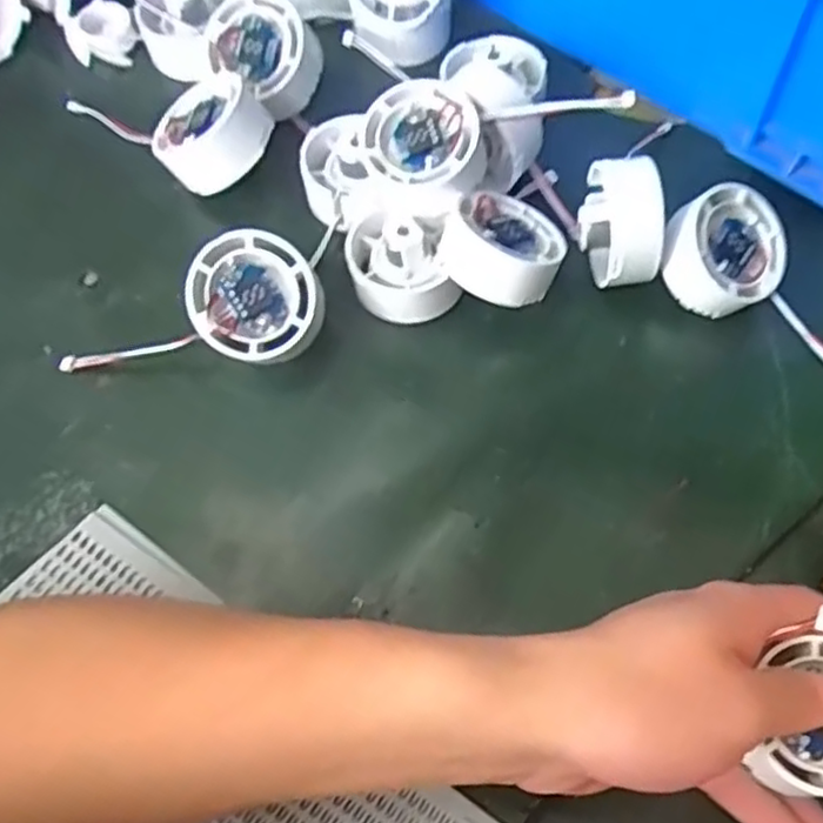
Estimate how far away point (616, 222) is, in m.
0.334
